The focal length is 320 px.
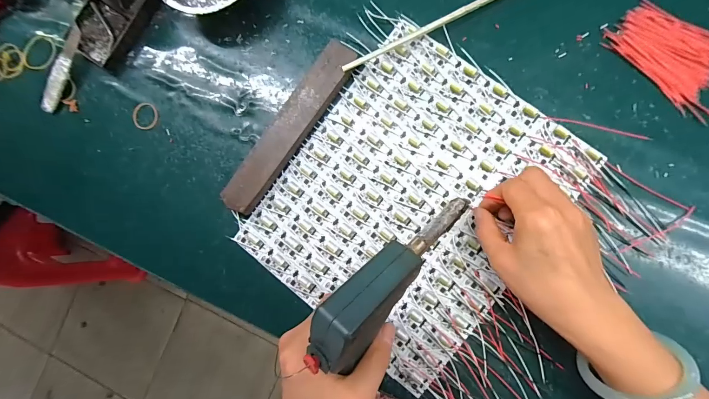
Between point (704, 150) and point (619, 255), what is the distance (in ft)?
0.401

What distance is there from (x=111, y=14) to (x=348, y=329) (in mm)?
444

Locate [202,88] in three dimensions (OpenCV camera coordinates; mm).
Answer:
(-170, -124, 359)

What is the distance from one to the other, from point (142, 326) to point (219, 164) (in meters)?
1.002

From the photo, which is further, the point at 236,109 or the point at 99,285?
the point at 99,285

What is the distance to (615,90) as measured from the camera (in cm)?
30.6

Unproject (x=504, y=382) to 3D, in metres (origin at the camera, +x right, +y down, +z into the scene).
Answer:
(0.139, 0.169, 0.297)

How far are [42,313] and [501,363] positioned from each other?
1.434 m

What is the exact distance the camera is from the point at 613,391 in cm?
22.9

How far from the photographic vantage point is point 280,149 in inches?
12.80

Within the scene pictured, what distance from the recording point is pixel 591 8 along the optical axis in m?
0.311

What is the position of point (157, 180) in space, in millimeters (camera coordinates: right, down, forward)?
(-224, -21, 365)

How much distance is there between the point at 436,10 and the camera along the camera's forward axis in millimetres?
330

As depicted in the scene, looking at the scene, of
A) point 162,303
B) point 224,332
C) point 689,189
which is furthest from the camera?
point 224,332

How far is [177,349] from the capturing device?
1.136 metres

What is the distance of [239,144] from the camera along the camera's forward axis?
1.154 ft

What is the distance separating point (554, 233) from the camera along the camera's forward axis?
0.745 feet

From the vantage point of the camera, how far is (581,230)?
23.4cm

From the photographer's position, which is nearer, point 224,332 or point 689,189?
point 689,189

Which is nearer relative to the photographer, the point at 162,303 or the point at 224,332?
the point at 162,303

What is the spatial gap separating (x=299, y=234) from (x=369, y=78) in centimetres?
17.7

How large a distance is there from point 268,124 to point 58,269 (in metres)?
1.056

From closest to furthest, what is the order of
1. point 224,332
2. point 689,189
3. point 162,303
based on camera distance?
point 689,189 < point 162,303 < point 224,332
